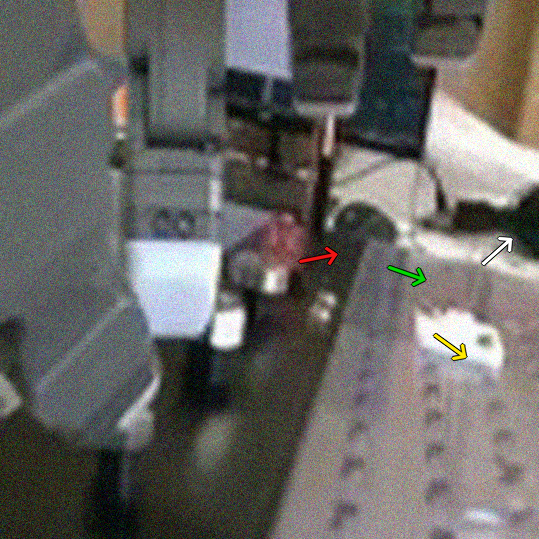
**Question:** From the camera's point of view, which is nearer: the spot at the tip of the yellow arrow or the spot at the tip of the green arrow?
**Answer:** The spot at the tip of the yellow arrow.

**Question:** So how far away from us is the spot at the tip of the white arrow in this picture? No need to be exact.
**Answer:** 1125 millimetres.

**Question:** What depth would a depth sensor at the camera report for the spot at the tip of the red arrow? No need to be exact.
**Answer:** 422 millimetres.

